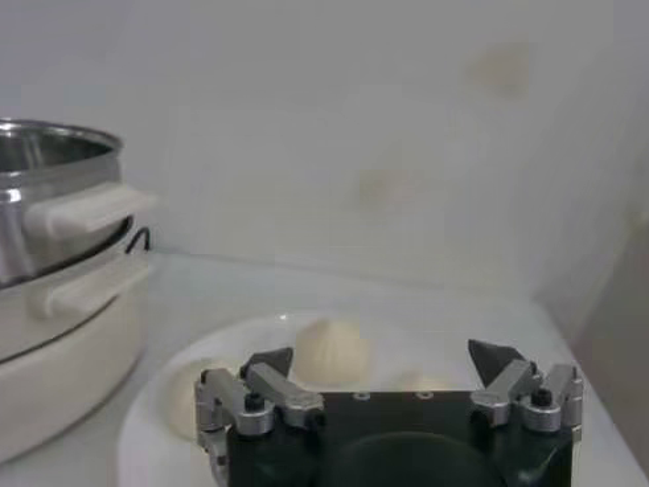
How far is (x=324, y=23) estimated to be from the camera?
1.895 ft

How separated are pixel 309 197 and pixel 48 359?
1.288ft

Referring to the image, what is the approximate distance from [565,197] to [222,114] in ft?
1.660

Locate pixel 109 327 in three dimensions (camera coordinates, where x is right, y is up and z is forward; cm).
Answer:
(-18.9, -7.4, 39.9)

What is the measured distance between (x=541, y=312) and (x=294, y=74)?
514 millimetres

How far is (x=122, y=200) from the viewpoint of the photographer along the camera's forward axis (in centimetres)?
37.3

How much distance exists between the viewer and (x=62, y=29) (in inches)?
24.51

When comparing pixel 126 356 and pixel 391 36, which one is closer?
pixel 126 356

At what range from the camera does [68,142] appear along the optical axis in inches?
18.31

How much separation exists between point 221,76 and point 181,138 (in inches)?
4.19

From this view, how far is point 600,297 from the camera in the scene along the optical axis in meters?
0.641

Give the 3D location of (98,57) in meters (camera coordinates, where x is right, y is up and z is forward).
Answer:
(-0.309, 0.255, 0.629)

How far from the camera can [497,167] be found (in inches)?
23.79

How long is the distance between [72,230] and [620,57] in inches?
25.67

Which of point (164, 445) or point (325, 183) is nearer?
point (164, 445)

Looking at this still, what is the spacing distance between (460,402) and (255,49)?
0.564 metres

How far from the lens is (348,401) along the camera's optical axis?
0.529 feet

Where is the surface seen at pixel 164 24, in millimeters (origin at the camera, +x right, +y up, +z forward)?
(-212, 292, 604)

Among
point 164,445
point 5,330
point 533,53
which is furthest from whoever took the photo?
point 533,53

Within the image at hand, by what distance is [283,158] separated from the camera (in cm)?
64.0

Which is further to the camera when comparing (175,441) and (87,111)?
(87,111)

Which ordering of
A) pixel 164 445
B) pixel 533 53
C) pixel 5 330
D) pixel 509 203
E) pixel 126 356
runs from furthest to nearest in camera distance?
pixel 509 203
pixel 533 53
pixel 126 356
pixel 164 445
pixel 5 330

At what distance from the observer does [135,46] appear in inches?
24.34
